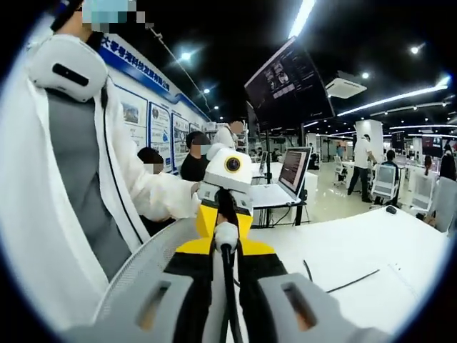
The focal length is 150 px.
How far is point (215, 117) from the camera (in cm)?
505.0
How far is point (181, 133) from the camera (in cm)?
320.7
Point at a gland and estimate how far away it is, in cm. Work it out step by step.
Pixel: (226, 235)
Edges: (214, 237), (238, 237)
Apparent span = 238 - 214 = 24 px
True span: about 2.1 cm
Distance = focal length * true span / apparent span = 150 * 2.1 / 24 = 13.1 cm
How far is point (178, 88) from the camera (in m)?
3.050
